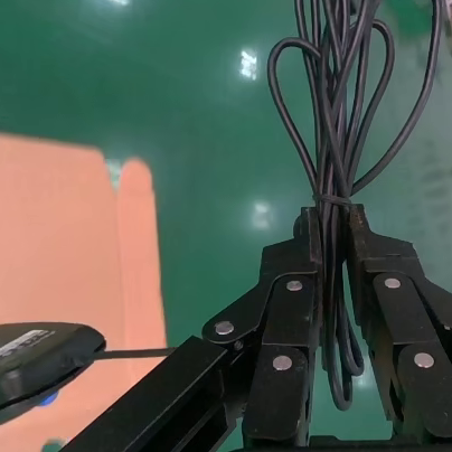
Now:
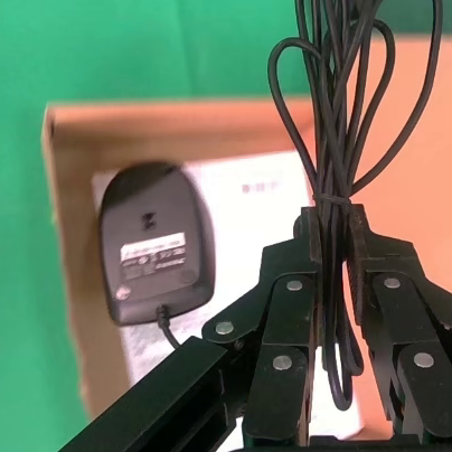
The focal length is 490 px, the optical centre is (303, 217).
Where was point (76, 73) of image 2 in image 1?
out of view
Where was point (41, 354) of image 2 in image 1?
out of view
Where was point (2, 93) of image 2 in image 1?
out of view
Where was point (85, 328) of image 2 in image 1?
out of view
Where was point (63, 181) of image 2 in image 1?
out of view
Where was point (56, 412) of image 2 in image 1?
out of view
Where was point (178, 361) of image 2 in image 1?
on the gripper
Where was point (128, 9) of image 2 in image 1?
out of view
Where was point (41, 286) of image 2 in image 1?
out of view
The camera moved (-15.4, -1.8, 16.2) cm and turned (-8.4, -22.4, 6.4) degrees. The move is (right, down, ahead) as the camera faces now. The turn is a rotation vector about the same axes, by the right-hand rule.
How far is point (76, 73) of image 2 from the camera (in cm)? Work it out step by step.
Match in image 1: out of view, so can't triangulate
Depth by eye ≈ 31.2 cm
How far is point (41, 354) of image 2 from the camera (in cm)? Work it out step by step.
Match in image 1: out of view, so can't triangulate
Depth by eye ≈ 27.5 cm
